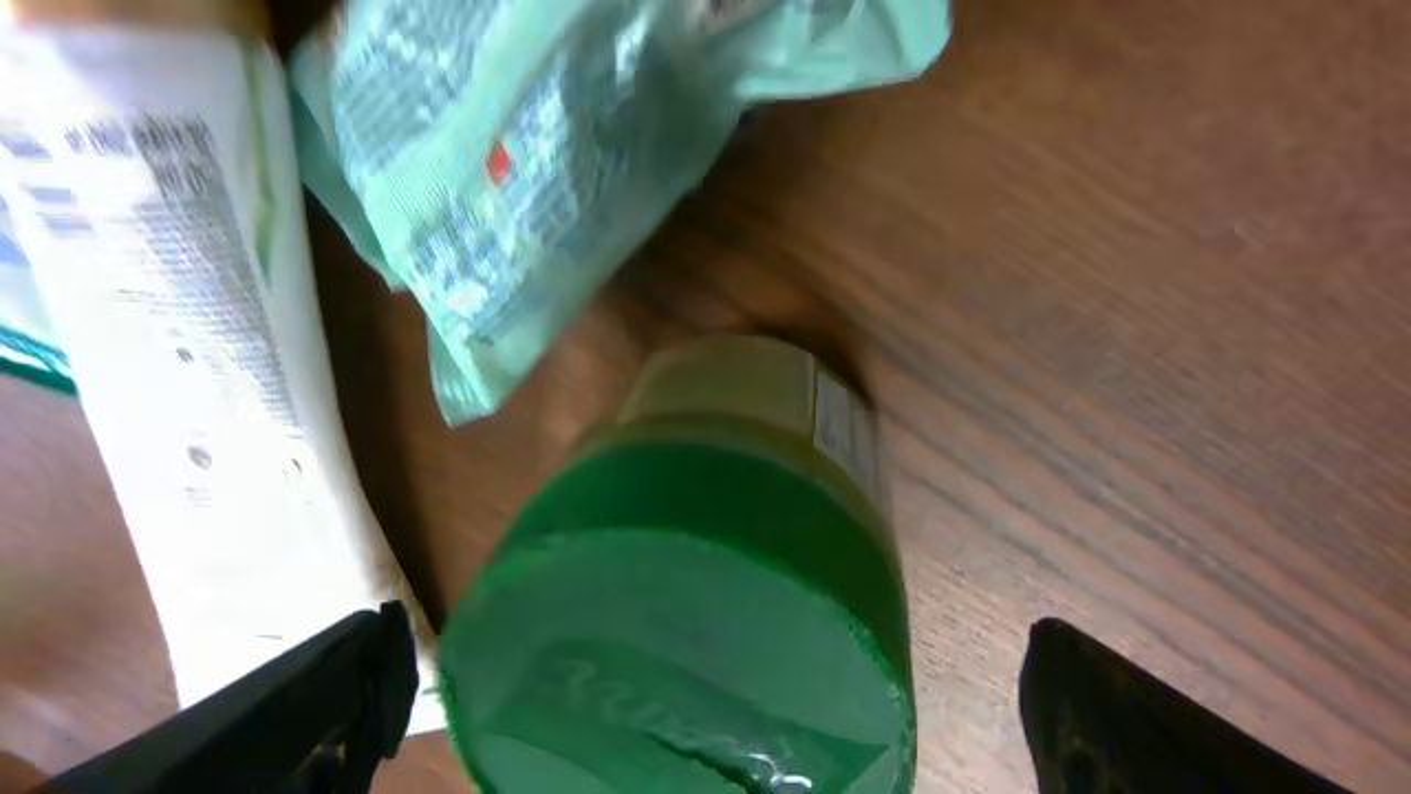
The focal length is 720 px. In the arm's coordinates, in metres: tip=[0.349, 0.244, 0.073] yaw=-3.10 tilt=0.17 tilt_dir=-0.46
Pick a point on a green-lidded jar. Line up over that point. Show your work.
Green-lidded jar: pixel (677, 658)
Spot straight below the gripper: (697, 657)
Error right in the image ~ -0.001 m
Error up in the image ~ 0.005 m
Image right, in the arm's axes = (cos(yaw), sin(yaw)) = (cos(-3.10), sin(-3.10)) = (-0.999, -0.042)
Image up, in the arm's axes = (-sin(yaw), cos(yaw)) = (0.042, -0.999)
Move = error right * image right + error up * image up = -0.001 * (-0.999, -0.042) + 0.005 * (0.042, -0.999) = (0.001, -0.005) m
Target = tip + move = (0.349, 0.244) + (0.001, -0.005) = (0.350, 0.239) m
Length of the move = sqrt(0.001**2 + (-0.005)**2) = 0.005 m
Lined up before the move (within 0.02 m)? 0.005 < 0.02, so yes
